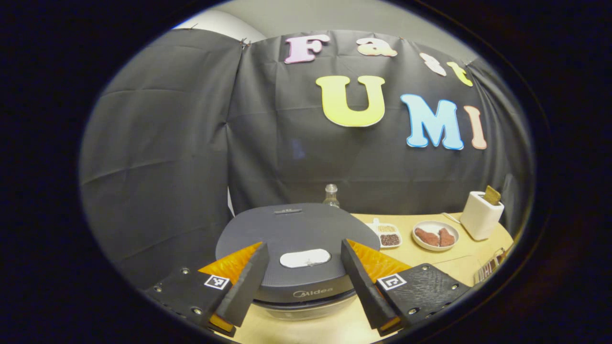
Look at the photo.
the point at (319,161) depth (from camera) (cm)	71.2
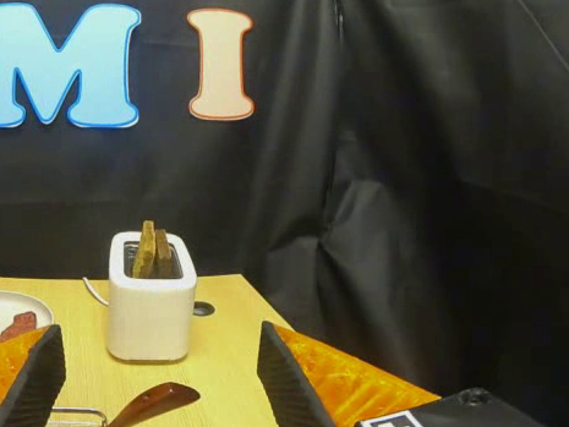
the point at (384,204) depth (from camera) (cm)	87.8
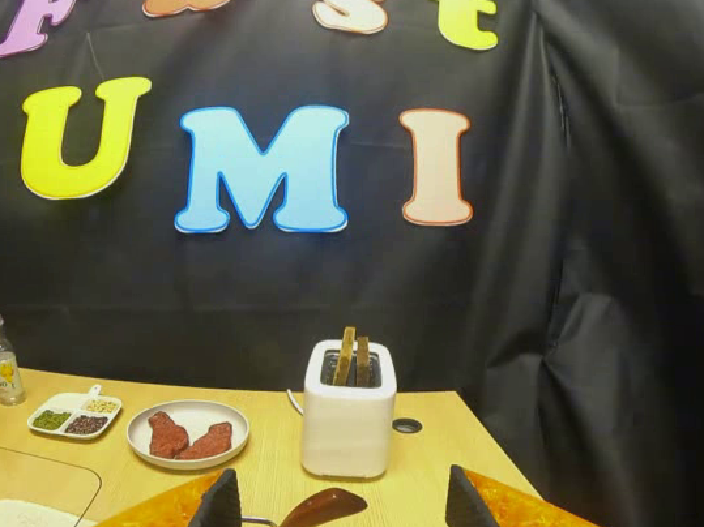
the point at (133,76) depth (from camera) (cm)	77.4
